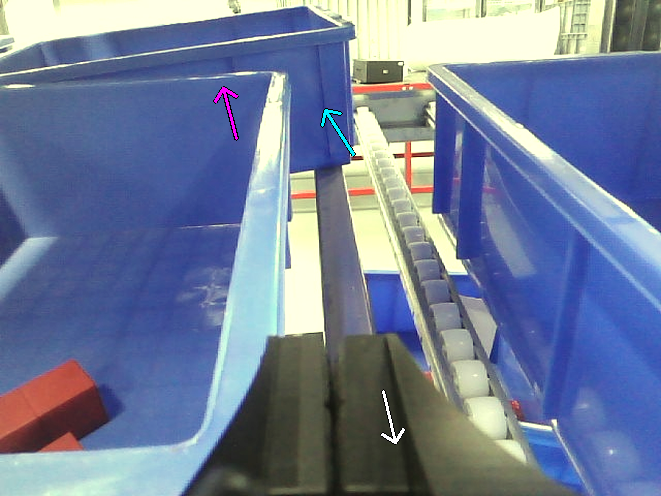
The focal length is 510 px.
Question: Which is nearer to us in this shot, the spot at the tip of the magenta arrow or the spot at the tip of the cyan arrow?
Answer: The spot at the tip of the magenta arrow

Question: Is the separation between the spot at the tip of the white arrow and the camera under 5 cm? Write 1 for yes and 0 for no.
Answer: 0

